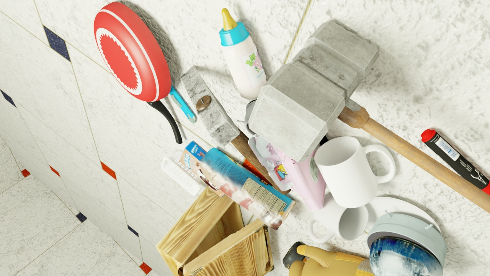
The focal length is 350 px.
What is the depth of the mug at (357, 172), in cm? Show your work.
Opposite edges: (336, 137), (369, 202)
Real span ≈ 11.6 cm
Span in pixels = √((369 − 336)² + (202 − 137)²) = 73 px
Distance = focal length × real span / span in pixels = 350 × 11.6 / 73 = 55.6 cm
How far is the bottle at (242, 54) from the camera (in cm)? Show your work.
Opposite edges: (224, 8), (256, 98)
Real span ≈ 14.9 cm
Span in pixels = √((256 − 224)² + (98 − 8)²) = 96 px
Distance = focal length × real span / span in pixels = 350 × 14.9 / 96 = 54.3 cm
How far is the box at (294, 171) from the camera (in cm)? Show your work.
Opposite edges: (249, 138), (325, 188)
Real span ≈ 15.5 cm
Span in pixels = √((325 − 249)² + (188 − 138)²) = 91 px
Distance = focal length × real span / span in pixels = 350 × 15.5 / 91 = 59.6 cm
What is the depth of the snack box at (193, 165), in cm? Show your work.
Opposite edges: (180, 157), (224, 194)
Real span ≈ 14.8 cm
Span in pixels = √((224 − 180)² + (194 − 157)²) = 57 px
Distance = focal length × real span / span in pixels = 350 × 14.8 / 57 = 90.9 cm
